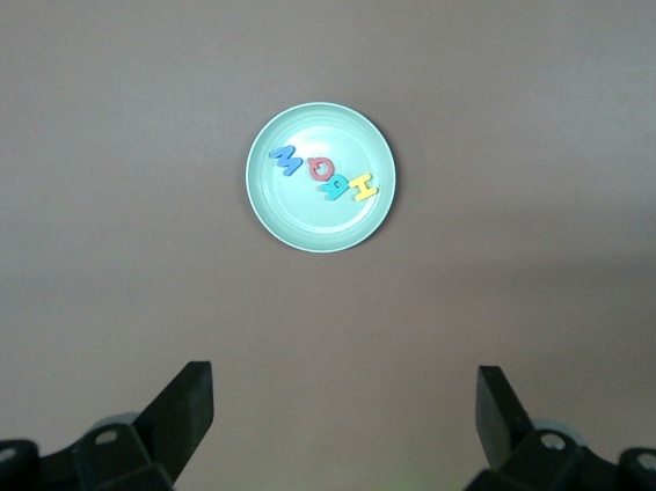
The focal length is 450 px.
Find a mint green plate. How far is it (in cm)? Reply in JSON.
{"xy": [292, 204], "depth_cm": 62.2}
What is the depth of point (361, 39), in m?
0.595
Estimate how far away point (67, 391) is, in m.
0.668
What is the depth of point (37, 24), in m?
0.598
